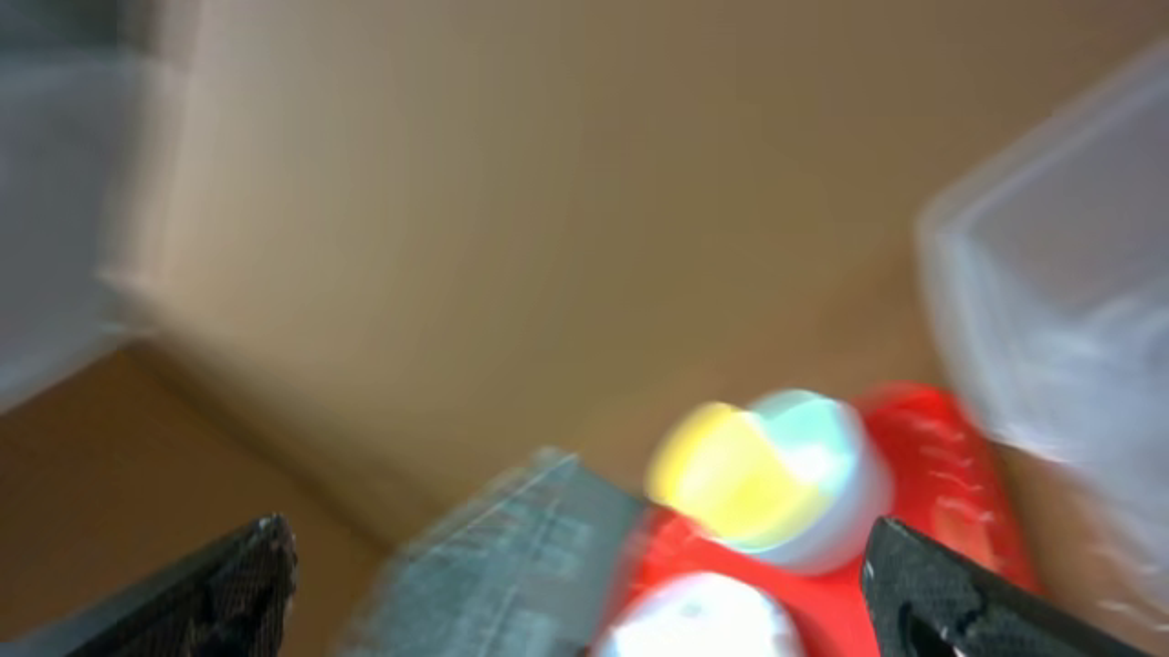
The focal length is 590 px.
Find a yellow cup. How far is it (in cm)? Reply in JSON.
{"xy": [720, 477], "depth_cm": 35.5}
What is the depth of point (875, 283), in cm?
53.9
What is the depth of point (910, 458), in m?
0.360
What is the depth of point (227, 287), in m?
0.902
